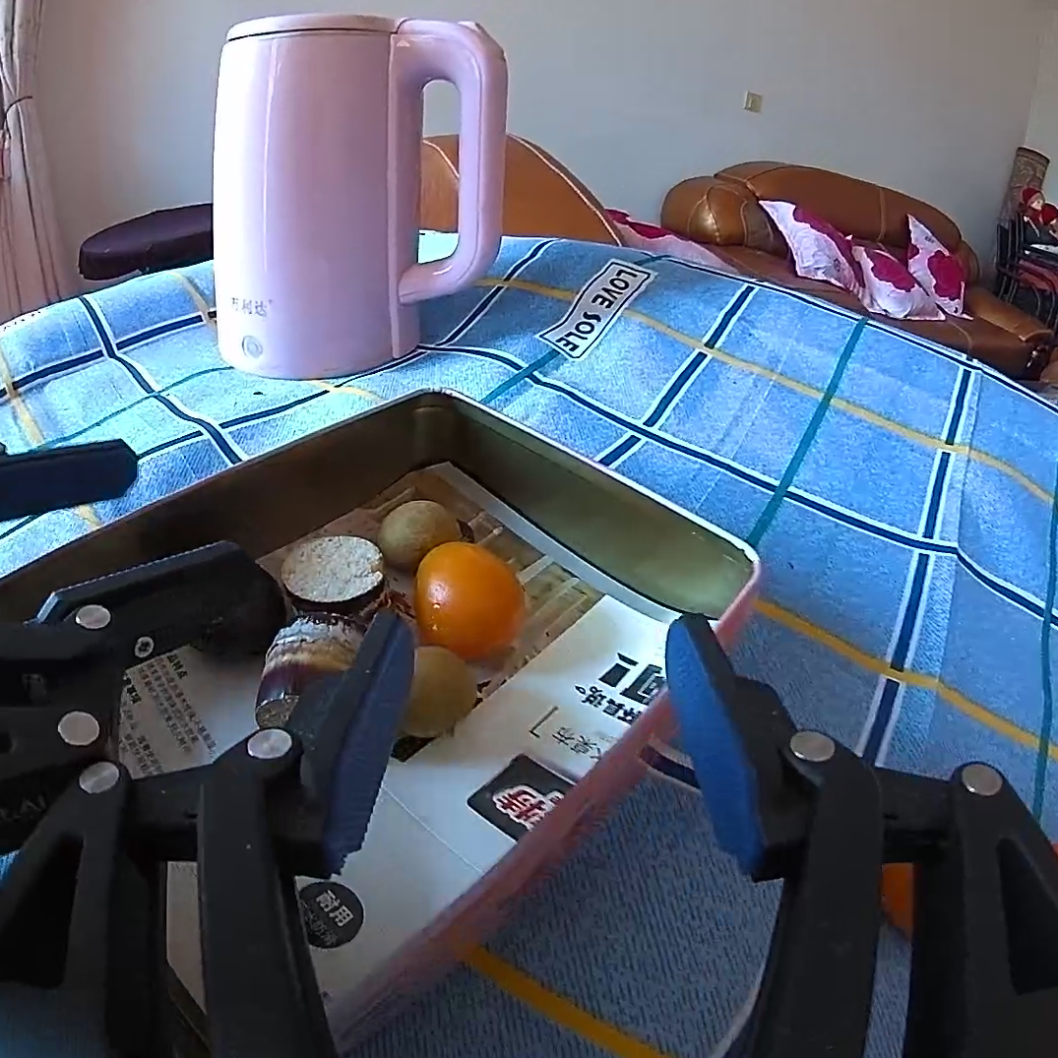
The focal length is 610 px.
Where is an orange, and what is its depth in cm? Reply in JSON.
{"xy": [470, 602], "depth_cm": 17.5}
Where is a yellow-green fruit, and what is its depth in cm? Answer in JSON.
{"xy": [443, 696], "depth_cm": 15.7}
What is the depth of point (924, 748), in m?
0.158
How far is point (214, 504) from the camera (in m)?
0.182
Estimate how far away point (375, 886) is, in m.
0.121
